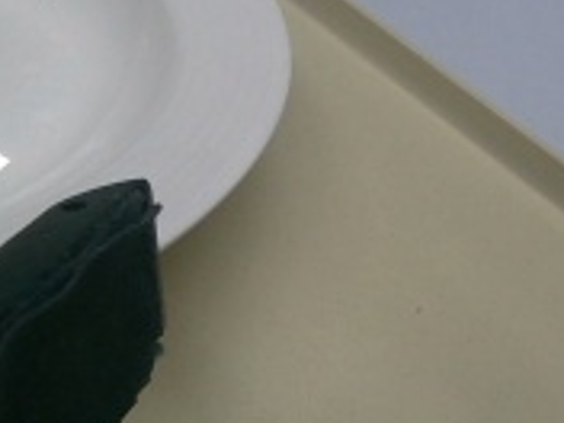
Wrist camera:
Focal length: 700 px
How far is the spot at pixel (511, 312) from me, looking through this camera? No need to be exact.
Around 18 centimetres.

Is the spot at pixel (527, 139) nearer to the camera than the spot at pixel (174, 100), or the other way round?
The spot at pixel (174, 100).

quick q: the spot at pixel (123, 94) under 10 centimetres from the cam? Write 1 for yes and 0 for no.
0

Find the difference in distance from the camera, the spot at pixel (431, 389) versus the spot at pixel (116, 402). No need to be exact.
Around 8 centimetres.

